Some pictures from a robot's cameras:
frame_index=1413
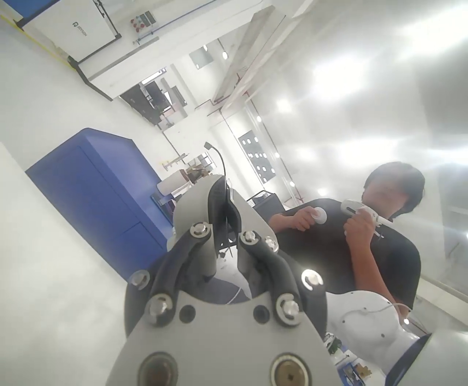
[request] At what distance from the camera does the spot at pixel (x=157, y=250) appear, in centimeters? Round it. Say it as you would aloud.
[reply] Fifty-nine centimetres.
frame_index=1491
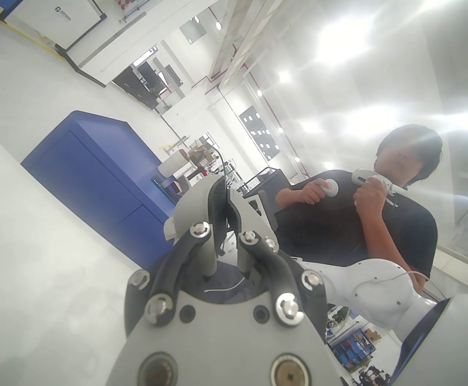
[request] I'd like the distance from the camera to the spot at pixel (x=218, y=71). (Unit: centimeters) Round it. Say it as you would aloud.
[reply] Six hundred sixty centimetres.
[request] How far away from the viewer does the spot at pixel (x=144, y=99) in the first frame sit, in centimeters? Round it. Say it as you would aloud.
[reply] Five hundred forty-eight centimetres.
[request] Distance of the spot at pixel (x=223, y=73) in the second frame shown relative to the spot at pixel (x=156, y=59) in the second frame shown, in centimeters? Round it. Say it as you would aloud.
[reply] Two hundred fifty-five centimetres.
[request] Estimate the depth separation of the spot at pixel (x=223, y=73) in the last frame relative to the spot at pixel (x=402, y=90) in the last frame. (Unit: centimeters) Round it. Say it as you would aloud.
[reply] Three hundred thirty centimetres.
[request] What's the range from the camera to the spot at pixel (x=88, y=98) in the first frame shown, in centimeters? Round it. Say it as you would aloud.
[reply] Three hundred eleven centimetres.
